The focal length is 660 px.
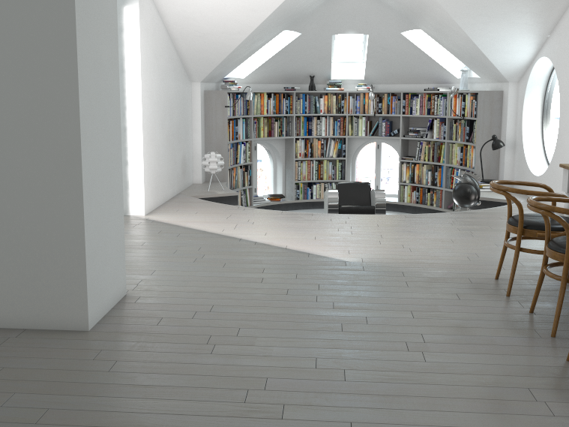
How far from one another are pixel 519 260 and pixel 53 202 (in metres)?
3.65

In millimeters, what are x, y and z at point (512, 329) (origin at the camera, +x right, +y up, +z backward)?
(1292, -658, -3820)

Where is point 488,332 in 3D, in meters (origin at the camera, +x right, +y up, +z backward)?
(1.14, -0.67, -3.77)

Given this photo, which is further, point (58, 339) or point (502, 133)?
point (502, 133)

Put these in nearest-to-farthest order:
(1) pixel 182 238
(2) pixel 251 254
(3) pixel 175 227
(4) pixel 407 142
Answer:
1. (2) pixel 251 254
2. (1) pixel 182 238
3. (3) pixel 175 227
4. (4) pixel 407 142

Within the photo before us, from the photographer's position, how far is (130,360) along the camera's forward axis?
3335 mm

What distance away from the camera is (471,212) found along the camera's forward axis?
24.6ft

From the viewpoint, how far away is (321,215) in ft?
23.9

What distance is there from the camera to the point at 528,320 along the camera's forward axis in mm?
3974

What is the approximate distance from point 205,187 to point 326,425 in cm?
694

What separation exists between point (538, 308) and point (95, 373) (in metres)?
2.70

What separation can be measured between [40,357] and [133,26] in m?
4.44

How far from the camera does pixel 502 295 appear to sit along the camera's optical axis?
14.7 feet

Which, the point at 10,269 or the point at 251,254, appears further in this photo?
the point at 251,254

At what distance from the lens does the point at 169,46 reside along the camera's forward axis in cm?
818

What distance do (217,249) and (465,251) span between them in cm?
211

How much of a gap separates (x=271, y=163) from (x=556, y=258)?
17.6 m

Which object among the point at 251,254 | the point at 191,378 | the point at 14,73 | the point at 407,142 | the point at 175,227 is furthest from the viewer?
the point at 407,142

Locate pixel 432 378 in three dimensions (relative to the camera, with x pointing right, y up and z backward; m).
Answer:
(0.70, -0.77, -3.16)

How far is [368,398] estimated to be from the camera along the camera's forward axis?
295cm

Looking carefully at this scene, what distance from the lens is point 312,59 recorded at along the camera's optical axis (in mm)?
10957

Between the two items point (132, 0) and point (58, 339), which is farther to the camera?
point (132, 0)

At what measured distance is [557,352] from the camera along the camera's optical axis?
138 inches
